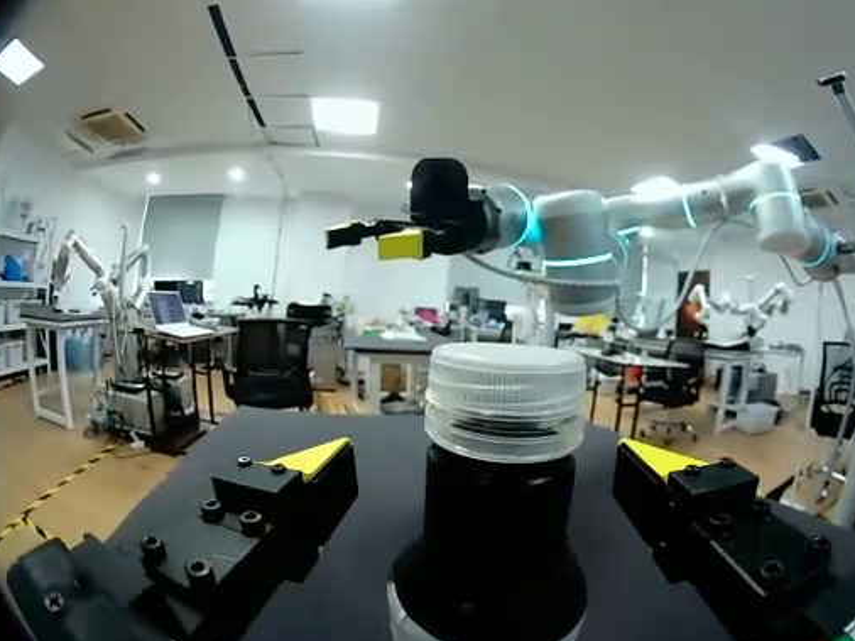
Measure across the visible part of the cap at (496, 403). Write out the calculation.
True size ~ 3.8 cm
Opposite edges: (426, 403), (583, 403)
Size in pixels = 583 - 426 = 157 px
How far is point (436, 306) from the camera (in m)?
4.76
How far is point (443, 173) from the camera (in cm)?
38.4
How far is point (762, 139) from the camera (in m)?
2.13
